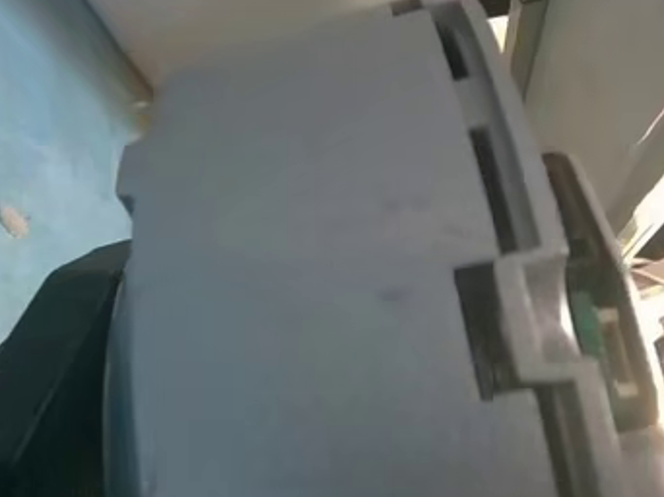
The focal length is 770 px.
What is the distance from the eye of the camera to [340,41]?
78 mm

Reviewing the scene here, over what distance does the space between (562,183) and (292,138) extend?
0.026 metres

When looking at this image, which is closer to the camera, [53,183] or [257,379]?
[257,379]

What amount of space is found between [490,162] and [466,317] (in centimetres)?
1.5

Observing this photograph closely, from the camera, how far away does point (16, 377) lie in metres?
0.069

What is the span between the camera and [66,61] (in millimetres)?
523

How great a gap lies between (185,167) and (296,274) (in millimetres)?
17

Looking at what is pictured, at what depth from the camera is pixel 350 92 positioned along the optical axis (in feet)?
0.242

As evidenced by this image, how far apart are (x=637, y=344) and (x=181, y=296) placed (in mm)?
40

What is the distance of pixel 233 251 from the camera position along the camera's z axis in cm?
6.7

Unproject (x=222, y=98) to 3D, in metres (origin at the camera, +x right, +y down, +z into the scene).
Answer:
(-0.011, -0.015, 0.078)

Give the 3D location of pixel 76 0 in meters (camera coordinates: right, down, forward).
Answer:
(-0.210, -0.205, 0.628)

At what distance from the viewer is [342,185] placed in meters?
0.068

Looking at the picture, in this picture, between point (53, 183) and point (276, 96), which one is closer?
point (276, 96)

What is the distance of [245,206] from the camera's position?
6.9 centimetres

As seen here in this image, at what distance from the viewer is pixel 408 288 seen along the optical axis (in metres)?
0.063

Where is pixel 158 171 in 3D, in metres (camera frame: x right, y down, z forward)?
(-0.017, -0.007, 0.074)

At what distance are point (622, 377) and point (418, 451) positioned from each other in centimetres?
2.0

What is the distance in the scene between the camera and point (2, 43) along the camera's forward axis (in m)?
0.417

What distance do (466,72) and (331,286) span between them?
2.6cm
